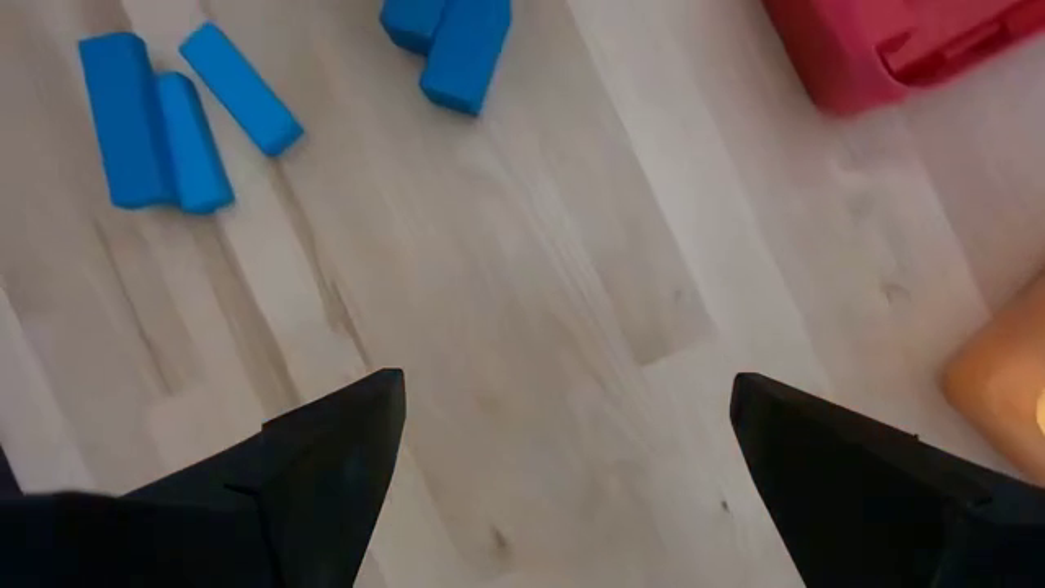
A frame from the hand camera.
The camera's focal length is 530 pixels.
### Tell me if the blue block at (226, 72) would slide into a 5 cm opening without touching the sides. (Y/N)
Y.

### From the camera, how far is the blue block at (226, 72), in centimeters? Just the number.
29.2

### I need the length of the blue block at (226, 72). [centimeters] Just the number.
7.9

